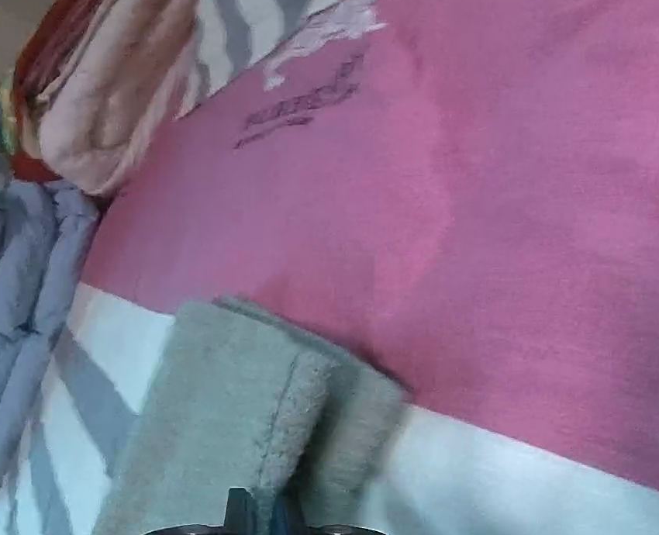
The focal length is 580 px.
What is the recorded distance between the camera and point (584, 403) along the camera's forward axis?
5.09 inches

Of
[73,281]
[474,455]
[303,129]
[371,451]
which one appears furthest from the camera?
[73,281]

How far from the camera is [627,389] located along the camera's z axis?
12.1 centimetres

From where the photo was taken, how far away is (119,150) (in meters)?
0.841

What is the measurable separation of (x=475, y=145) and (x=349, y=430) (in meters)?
0.115

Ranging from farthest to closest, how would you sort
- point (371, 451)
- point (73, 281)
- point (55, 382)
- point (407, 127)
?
point (73, 281), point (55, 382), point (407, 127), point (371, 451)

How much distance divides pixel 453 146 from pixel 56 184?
798mm

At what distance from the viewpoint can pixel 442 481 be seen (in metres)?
0.151

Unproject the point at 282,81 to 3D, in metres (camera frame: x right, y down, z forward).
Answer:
(-0.033, -0.145, 0.435)

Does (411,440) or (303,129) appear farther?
(303,129)

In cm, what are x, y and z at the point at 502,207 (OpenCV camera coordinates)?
(5.6, -2.1, 18.5)

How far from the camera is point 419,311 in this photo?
19.6cm

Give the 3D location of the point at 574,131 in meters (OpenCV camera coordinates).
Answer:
(0.079, -0.046, 0.173)

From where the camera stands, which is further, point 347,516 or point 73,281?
point 73,281

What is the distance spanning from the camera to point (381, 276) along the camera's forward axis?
0.221 meters

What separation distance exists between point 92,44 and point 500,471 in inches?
34.02

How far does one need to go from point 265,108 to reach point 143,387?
22.7cm

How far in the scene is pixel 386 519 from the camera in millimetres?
161

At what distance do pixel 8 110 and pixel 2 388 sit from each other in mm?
447

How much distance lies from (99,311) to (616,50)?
562 mm

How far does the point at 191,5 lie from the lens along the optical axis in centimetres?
85.5

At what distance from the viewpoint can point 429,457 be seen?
160 mm

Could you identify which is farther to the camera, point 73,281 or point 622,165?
point 73,281
